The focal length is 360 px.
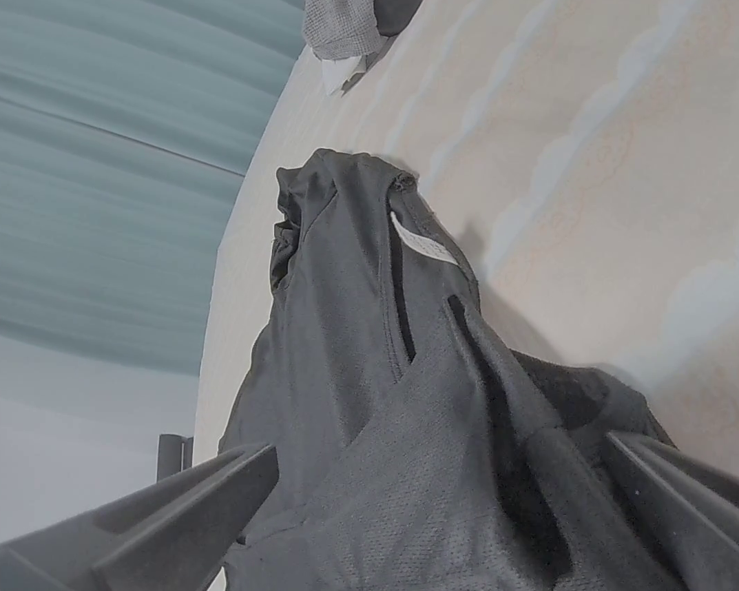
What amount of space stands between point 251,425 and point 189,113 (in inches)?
59.72

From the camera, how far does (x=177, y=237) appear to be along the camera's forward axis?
72.71 inches

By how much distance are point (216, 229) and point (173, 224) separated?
0.775 feet

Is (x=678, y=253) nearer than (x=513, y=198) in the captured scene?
Yes

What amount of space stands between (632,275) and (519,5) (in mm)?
173

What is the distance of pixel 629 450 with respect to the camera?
6.9cm

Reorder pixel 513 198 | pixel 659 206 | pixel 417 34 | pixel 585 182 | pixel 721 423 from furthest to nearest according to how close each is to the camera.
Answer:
pixel 417 34 → pixel 513 198 → pixel 585 182 → pixel 659 206 → pixel 721 423

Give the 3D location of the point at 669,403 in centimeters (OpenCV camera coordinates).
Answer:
(7.6, 3.0, 7.1)

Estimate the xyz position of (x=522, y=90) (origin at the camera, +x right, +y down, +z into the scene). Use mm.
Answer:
(70, -97, 142)

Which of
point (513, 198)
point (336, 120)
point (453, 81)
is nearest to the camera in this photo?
point (513, 198)

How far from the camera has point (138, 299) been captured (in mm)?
2099

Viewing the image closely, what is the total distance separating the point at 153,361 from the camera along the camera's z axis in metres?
2.449

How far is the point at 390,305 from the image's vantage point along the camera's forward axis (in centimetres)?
19.6

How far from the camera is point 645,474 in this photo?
60 millimetres

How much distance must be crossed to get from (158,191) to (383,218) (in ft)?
6.067

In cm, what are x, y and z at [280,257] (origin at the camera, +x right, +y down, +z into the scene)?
(-9.8, -4.1, 39.0)

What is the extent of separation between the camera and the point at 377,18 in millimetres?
286

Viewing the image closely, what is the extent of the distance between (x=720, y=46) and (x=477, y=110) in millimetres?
121

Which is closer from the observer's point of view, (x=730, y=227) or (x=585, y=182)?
(x=730, y=227)

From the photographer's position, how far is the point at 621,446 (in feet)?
0.236

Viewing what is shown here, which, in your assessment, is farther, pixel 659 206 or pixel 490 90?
pixel 490 90

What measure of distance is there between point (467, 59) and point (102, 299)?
255.2 centimetres

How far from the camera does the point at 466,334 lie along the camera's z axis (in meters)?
0.122
